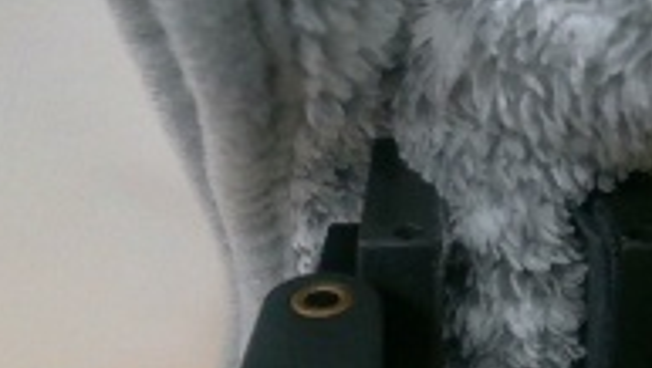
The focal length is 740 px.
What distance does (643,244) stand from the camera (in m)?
0.072

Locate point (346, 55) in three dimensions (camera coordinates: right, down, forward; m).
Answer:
(0.003, -0.015, 0.085)

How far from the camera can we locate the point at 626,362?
0.076 m

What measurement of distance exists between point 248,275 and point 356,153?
0.025 meters

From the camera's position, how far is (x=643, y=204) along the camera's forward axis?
78 mm

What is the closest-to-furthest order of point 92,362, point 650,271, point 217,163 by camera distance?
1. point 650,271
2. point 217,163
3. point 92,362

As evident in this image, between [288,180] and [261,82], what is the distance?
0.016 meters

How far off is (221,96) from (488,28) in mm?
31

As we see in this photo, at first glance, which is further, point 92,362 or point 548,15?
point 92,362

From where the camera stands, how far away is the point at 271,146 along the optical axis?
0.298 ft

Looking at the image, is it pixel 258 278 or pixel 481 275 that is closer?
pixel 481 275

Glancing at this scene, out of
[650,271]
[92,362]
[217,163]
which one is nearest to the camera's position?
[650,271]

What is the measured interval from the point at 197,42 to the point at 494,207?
38 millimetres

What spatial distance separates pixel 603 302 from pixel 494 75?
0.027 m

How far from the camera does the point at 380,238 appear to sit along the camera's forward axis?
0.078m

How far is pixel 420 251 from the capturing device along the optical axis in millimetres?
76

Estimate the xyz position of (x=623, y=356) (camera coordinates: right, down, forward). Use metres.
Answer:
(0.032, 0.019, 0.076)

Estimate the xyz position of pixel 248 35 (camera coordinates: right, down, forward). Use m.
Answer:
(-0.008, -0.016, 0.081)

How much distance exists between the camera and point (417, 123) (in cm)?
8.8

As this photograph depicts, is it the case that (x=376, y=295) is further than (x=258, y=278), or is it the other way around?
(x=258, y=278)

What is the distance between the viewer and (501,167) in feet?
0.272

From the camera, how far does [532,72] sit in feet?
0.252
